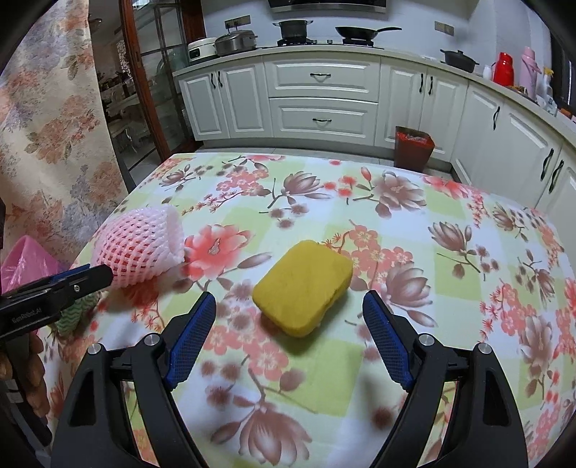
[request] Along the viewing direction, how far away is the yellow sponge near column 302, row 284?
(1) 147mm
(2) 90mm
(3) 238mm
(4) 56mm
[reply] 1
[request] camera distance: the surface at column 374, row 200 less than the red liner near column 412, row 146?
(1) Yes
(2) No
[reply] 1
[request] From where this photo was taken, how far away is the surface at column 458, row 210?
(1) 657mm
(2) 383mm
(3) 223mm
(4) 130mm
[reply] 3
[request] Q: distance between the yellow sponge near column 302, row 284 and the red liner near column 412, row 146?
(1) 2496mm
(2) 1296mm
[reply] 2
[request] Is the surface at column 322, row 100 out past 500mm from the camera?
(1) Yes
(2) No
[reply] 1
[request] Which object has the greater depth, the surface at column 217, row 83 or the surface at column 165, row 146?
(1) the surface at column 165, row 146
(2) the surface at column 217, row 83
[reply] 1
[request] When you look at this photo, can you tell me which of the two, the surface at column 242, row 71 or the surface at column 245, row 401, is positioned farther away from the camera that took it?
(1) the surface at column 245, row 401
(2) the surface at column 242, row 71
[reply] 2
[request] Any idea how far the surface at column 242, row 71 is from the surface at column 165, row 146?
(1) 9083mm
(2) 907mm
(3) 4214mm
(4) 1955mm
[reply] 2
